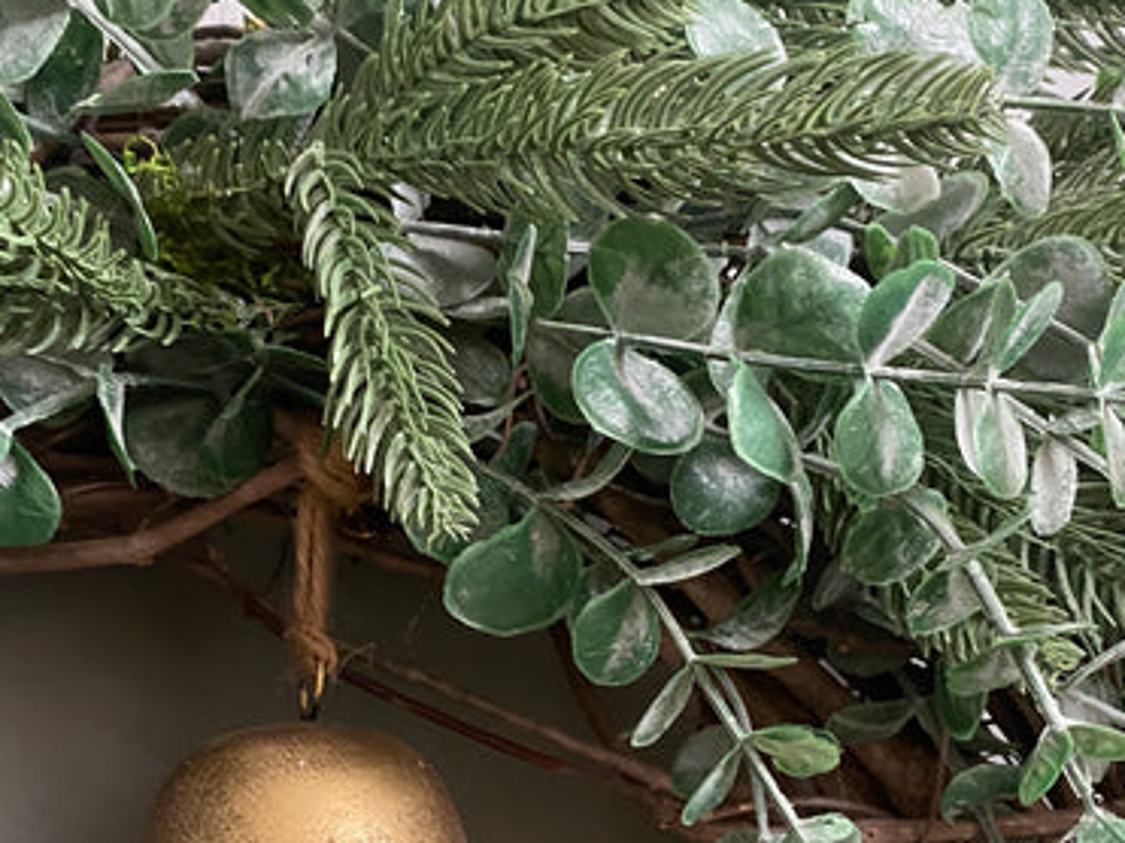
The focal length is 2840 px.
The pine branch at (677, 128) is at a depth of 462mm.
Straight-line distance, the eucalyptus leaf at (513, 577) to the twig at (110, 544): 88mm.
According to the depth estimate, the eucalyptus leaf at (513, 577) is 535mm from the camera.
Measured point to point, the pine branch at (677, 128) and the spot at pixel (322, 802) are 160mm apart.
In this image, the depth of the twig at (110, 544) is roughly 568mm.
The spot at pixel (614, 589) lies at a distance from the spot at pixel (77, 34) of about 142mm.
